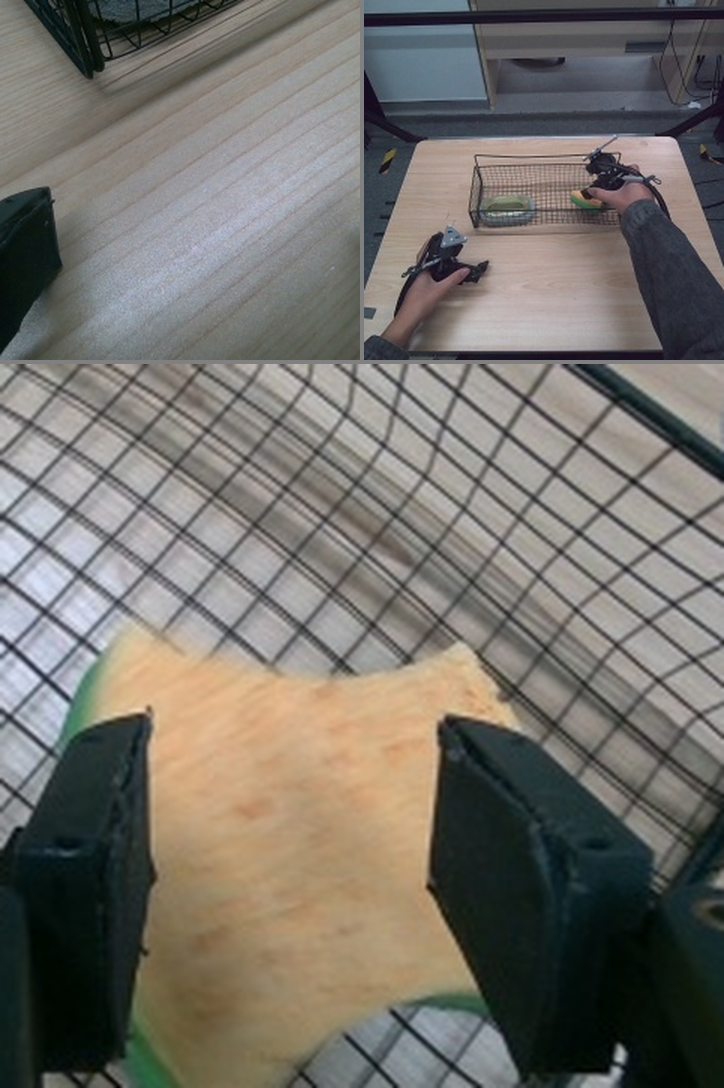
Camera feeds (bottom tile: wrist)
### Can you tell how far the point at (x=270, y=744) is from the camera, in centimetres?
17.0 centimetres

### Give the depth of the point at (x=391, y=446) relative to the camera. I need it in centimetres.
21.7 centimetres

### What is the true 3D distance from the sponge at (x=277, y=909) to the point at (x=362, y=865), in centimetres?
2.0 centimetres

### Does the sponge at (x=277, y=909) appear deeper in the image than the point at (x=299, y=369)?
no

